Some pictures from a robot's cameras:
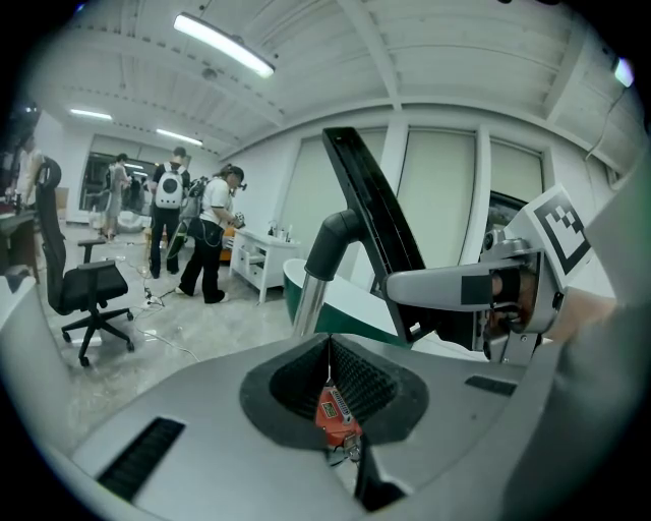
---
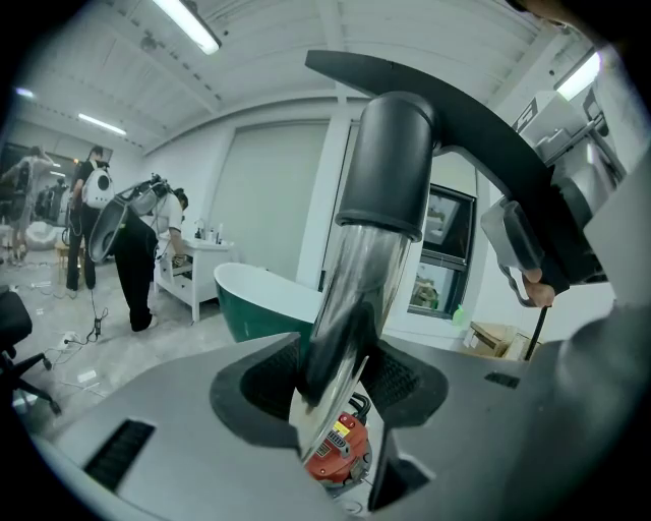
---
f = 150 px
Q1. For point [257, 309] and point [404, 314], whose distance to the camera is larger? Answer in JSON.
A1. {"result": "point [404, 314]"}

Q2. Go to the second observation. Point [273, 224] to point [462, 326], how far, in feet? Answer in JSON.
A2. {"result_ft": 7.8}

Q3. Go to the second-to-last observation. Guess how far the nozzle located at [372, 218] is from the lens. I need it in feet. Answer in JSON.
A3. {"result_ft": 0.5}

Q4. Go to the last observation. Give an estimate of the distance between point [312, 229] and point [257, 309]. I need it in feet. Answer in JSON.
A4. {"result_ft": 3.0}

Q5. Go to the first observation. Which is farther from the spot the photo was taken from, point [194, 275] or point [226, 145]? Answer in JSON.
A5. {"result": "point [226, 145]"}

